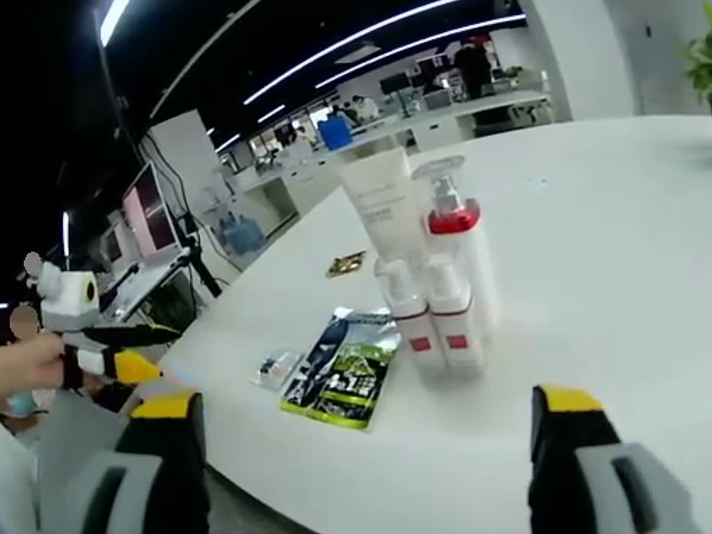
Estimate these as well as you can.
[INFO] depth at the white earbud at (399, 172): not visible
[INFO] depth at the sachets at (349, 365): 29.5 centimetres
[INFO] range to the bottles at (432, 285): 18.9 centimetres
